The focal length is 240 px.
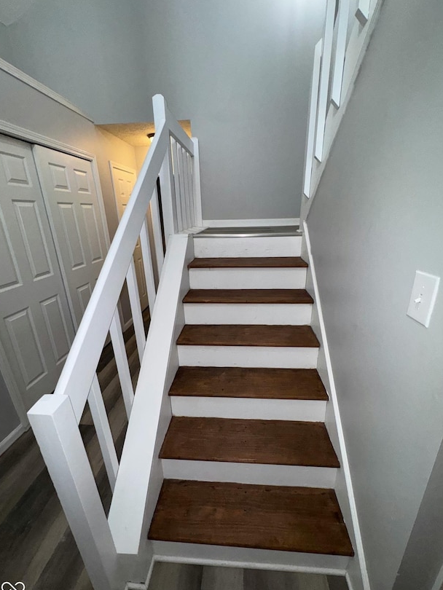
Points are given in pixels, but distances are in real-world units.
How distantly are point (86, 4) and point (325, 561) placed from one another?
4.15m

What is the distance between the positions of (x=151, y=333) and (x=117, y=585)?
3.00 feet

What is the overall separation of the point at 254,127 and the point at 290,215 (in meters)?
0.96

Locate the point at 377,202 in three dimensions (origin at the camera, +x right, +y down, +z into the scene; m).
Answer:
(0.49, -0.29, 0.76)

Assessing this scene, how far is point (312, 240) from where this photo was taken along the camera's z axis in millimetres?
1525

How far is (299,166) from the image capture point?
2544mm

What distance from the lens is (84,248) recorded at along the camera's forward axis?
245 centimetres

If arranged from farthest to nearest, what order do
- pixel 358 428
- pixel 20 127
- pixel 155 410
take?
pixel 20 127 > pixel 155 410 > pixel 358 428

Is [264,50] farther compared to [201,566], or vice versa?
[264,50]

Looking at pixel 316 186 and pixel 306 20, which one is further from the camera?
pixel 306 20

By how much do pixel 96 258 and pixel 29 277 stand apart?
0.86 metres

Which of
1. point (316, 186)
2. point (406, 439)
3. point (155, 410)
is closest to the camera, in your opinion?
point (406, 439)

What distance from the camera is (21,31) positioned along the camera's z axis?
2.18 m

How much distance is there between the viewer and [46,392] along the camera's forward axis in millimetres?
1947

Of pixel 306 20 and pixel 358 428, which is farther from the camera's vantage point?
pixel 306 20

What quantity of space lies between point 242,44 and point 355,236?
2.53 metres

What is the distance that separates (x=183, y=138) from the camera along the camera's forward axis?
1.82 metres

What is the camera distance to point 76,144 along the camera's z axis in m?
2.28

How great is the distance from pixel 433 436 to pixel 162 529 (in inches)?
40.9

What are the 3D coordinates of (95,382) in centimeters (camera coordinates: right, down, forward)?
(-41, 29, 79)

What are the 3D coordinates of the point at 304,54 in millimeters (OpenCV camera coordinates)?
(775, -2233, 2255)

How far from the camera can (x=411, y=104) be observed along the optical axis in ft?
1.98

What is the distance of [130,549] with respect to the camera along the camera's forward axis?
0.85m
